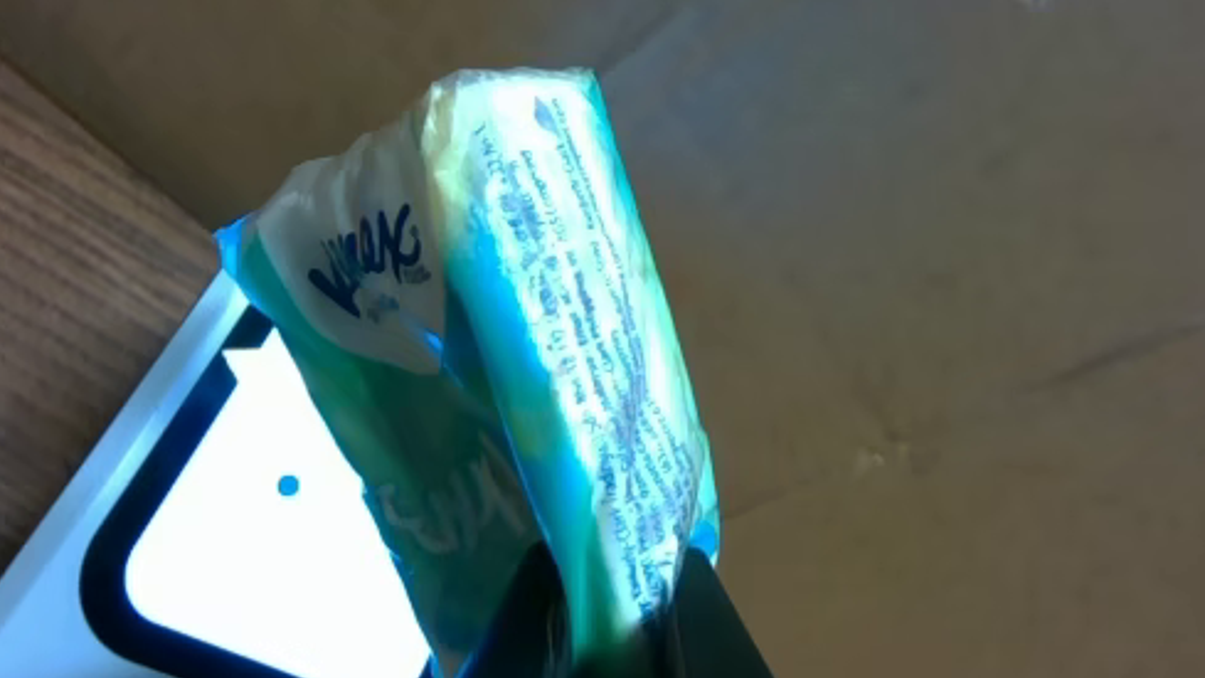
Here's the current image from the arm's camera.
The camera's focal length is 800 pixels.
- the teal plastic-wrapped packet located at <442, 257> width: 0.04m
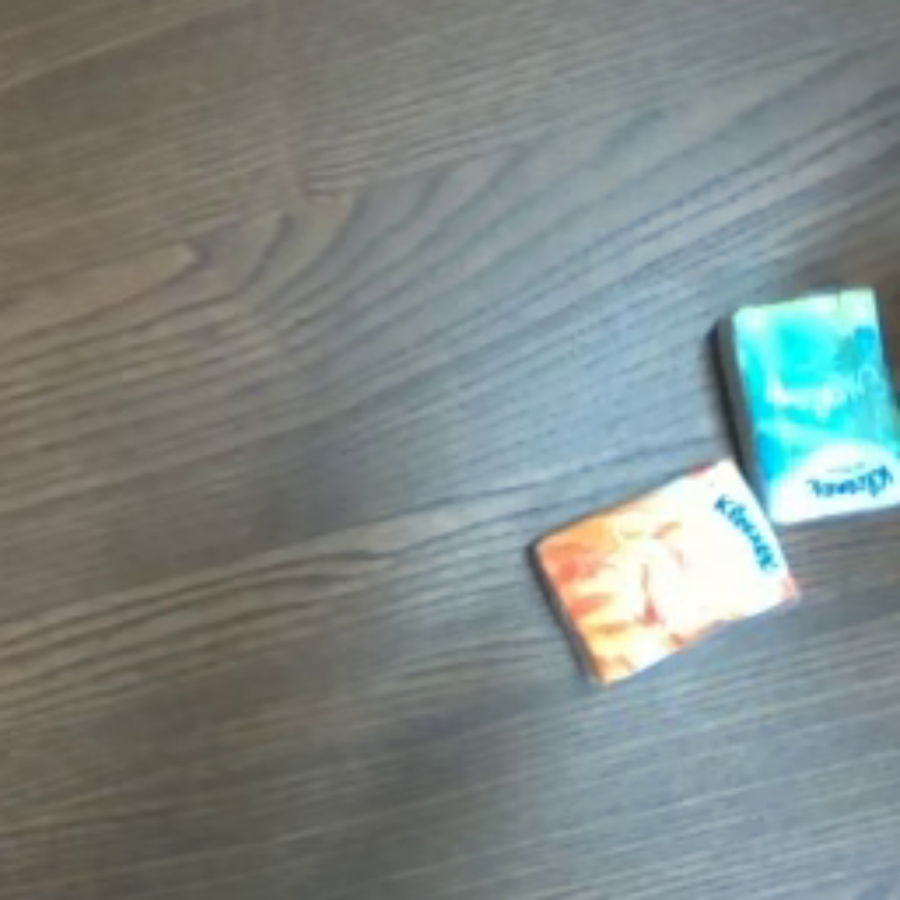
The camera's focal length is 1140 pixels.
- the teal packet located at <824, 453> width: 0.05m
